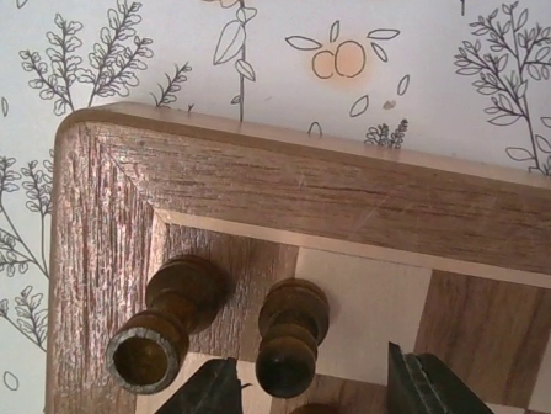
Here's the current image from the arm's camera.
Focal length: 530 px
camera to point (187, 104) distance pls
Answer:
Its depth is about 13.8 centimeters.
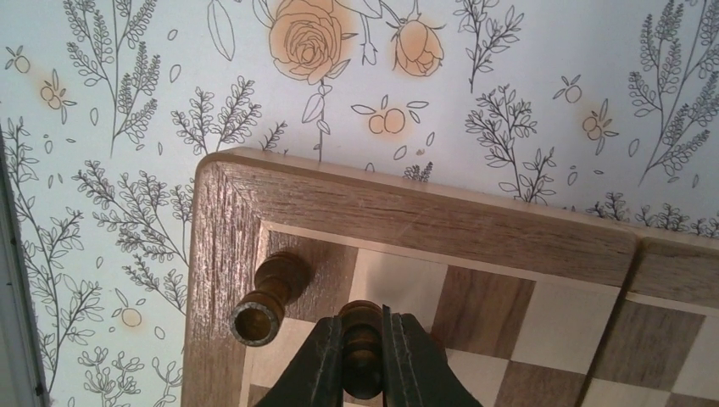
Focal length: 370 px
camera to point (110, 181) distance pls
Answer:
Its depth is about 14.5 centimeters.
